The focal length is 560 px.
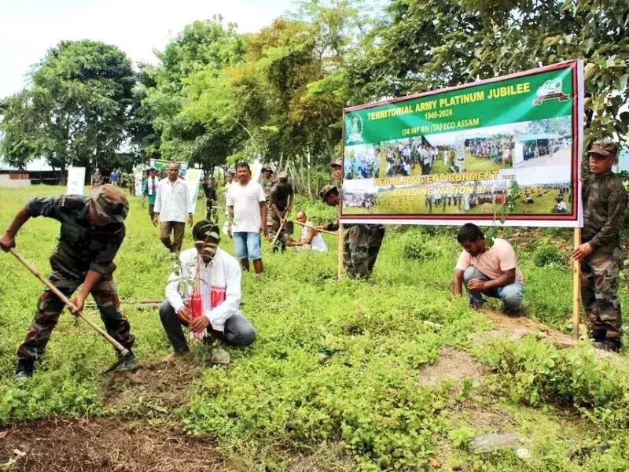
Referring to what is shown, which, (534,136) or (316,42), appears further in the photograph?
(316,42)

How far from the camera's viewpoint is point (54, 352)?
15.0 ft

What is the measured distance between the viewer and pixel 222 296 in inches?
178

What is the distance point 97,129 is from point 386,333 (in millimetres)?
38842

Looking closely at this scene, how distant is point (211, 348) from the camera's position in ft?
14.7

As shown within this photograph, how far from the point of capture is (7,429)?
11.3 feet

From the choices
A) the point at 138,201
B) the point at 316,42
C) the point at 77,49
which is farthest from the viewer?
the point at 77,49

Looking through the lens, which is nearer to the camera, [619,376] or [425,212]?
[619,376]

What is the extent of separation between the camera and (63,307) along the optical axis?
4.13 m

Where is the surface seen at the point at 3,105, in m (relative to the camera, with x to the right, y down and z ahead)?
(-20.87, -8.79, 37.72)

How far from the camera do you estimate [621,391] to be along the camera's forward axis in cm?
349

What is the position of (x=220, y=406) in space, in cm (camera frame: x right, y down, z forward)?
(-61, 111, 365)

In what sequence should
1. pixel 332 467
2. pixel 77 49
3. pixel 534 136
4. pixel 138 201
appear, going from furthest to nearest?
pixel 77 49 → pixel 138 201 → pixel 534 136 → pixel 332 467

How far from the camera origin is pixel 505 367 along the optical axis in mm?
3961

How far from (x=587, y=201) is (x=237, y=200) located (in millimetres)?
4554

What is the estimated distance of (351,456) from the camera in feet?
10.4

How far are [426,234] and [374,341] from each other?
6.33 meters

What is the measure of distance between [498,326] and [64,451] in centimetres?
351

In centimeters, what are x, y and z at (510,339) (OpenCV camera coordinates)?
(156, 82, 446)

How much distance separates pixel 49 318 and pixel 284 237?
6.30 meters

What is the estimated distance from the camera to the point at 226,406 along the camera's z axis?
3.62 m

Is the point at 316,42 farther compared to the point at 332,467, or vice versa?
the point at 316,42

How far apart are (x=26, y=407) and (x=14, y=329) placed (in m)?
1.86
